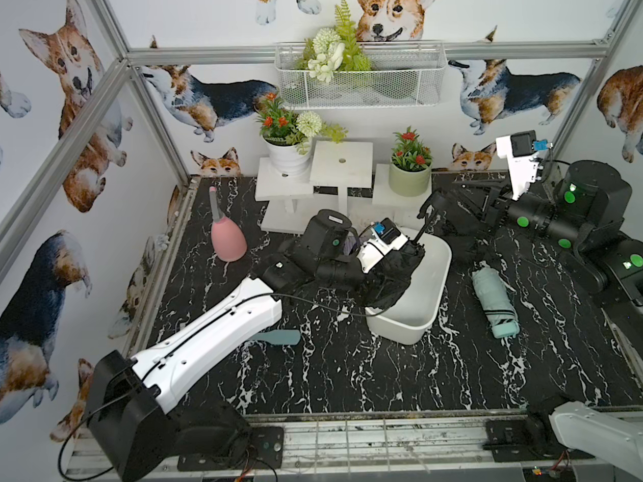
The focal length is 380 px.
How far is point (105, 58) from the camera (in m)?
0.890
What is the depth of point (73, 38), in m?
0.782
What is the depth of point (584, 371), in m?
0.846
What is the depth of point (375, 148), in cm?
99.0
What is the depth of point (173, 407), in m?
0.438
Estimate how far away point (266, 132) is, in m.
0.932
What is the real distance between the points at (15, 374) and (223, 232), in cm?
46.2
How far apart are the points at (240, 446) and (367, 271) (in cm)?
37.6
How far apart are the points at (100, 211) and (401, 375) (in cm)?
74.2
